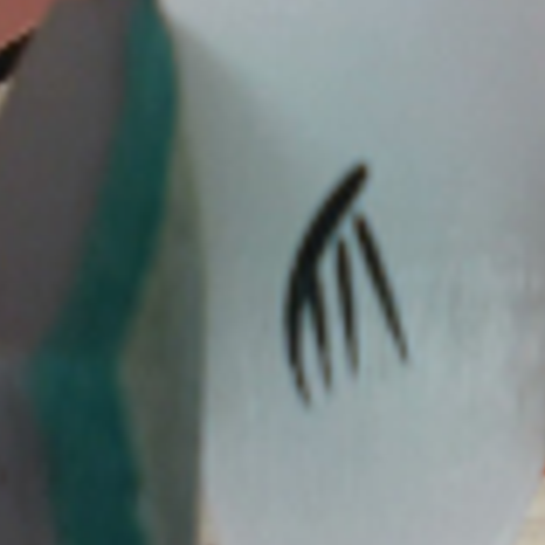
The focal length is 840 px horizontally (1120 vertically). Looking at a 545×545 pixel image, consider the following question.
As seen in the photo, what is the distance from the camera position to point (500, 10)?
71mm

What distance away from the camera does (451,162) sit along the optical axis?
0.074 metres

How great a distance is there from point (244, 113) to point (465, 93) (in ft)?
0.063

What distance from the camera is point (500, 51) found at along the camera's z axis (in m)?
0.072

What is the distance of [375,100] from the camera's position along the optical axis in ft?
0.240

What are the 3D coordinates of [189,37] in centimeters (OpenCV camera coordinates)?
(-0.7, -1.5, 7.4)

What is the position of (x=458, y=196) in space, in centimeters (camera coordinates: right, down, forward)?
(1.7, -0.5, 7.5)

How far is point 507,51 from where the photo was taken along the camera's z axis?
0.235 feet

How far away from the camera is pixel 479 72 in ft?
0.236

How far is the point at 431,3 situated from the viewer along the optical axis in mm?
71

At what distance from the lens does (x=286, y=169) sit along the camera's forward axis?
7.5cm

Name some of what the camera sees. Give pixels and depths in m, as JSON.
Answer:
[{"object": "white flat utensil", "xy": [389, 106], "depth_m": 0.073}]
